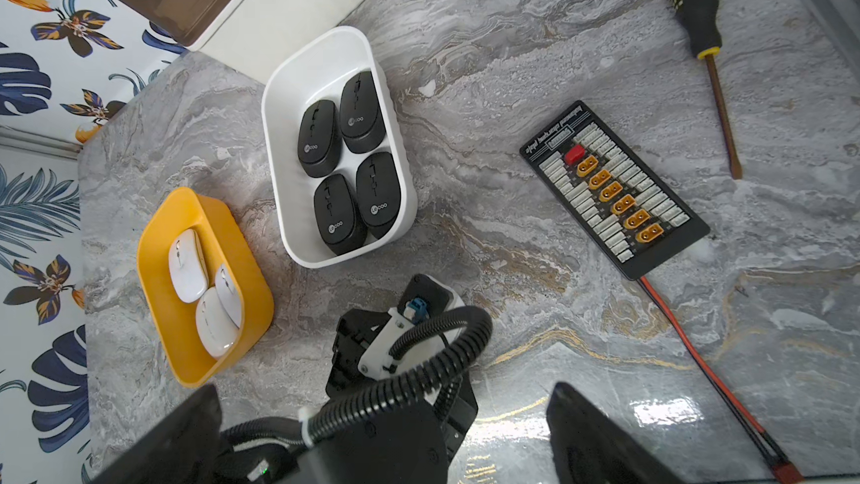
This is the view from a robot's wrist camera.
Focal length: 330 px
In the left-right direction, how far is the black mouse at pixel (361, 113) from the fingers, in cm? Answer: 3.5 centimeters left
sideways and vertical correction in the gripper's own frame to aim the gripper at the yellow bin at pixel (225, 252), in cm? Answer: 22.4 centimeters left, then 15.9 centimeters down
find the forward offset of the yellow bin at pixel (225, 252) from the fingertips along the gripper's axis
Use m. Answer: 0.321 meters
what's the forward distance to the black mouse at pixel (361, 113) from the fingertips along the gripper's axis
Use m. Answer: 0.343 meters
